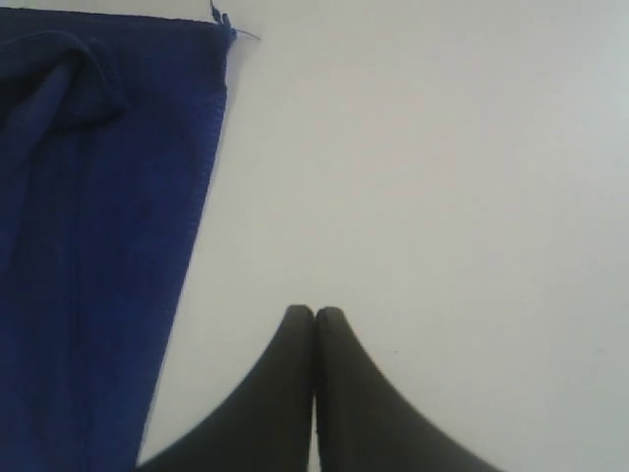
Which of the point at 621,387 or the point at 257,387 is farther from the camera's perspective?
the point at 621,387

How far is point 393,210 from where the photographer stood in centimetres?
25.8

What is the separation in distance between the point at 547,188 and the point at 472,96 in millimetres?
63

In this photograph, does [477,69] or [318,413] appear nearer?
[318,413]

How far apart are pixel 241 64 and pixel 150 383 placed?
0.628 feet

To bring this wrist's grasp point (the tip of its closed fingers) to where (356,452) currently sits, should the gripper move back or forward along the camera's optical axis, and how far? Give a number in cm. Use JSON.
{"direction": "back", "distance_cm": 5.8}

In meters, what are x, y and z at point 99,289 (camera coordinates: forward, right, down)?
(0.276, -0.121, 0.042)

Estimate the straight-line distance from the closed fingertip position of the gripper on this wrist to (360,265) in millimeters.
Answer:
137

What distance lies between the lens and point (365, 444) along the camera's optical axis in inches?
2.52

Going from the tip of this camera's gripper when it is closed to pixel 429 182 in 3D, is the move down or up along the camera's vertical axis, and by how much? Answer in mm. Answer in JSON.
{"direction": "up", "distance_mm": 50}

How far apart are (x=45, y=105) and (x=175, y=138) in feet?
0.27

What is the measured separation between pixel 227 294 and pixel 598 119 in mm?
213

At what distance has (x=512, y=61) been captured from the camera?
0.869 ft

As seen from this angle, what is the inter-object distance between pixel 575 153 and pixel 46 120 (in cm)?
30.1

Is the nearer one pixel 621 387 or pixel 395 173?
pixel 621 387

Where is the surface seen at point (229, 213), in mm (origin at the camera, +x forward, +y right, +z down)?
(277, -48, -1)

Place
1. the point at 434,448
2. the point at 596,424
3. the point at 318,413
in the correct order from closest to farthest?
the point at 434,448 → the point at 318,413 → the point at 596,424

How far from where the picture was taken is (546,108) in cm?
25.5

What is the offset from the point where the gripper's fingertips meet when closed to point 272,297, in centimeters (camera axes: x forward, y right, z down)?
(14.0, -2.1, 1.2)

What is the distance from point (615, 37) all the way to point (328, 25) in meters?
0.16

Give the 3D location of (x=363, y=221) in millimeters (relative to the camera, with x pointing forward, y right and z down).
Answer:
(260, 27, 3)

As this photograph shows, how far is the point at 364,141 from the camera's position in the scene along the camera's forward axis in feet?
0.89

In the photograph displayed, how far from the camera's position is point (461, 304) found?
0.785ft

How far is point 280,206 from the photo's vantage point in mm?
272

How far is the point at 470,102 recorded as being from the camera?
10.40 inches

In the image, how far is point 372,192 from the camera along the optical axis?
263 millimetres

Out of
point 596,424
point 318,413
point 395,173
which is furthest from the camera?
point 395,173
